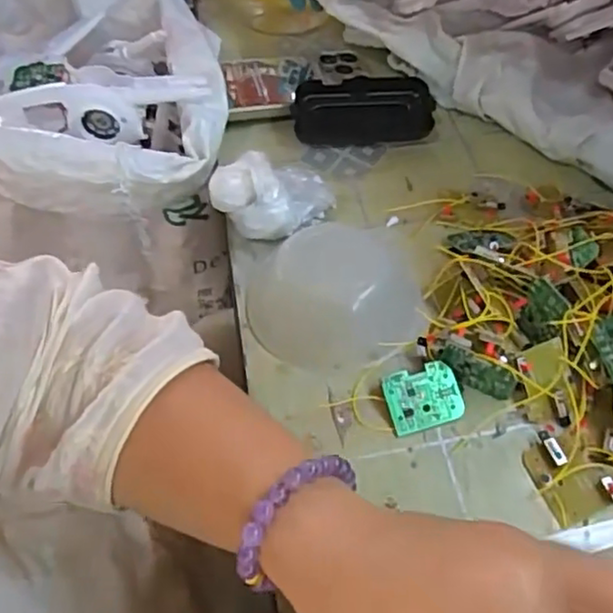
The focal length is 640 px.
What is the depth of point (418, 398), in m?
0.365
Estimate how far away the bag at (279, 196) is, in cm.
44.5
